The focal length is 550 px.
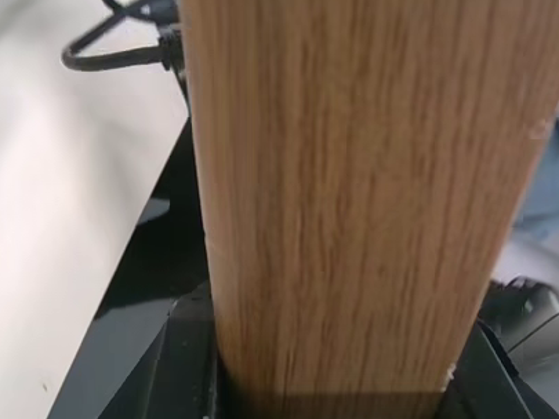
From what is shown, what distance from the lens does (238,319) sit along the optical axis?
0.060 m

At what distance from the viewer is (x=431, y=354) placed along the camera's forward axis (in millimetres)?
61

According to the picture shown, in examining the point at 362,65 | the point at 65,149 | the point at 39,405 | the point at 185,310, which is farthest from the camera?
the point at 65,149

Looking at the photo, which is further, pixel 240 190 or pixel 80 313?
pixel 80 313

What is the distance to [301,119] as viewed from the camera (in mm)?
49

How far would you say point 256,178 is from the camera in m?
0.051

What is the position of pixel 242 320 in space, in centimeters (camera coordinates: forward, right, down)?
(6.0, -0.4, 1.2)

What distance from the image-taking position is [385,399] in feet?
0.213

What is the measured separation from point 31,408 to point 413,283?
229mm

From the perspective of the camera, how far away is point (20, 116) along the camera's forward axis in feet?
0.970

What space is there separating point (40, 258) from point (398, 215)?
0.850ft

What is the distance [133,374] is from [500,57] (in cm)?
5.2

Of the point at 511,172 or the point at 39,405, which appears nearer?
the point at 511,172

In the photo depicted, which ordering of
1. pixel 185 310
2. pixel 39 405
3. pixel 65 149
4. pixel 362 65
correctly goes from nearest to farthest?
pixel 362 65 < pixel 185 310 < pixel 39 405 < pixel 65 149

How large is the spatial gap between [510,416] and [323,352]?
0.072 ft

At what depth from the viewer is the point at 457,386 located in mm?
63

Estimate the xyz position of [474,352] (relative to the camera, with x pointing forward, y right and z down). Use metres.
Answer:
(0.069, 0.025, 0.018)

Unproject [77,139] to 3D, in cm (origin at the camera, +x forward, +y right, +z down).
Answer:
(34.6, -12.8, -4.4)

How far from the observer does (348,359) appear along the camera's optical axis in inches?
2.40

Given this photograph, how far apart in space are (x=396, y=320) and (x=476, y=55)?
2.7 cm

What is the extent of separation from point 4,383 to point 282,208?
219mm

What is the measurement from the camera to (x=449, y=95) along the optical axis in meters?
0.048

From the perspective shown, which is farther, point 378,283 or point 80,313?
point 80,313
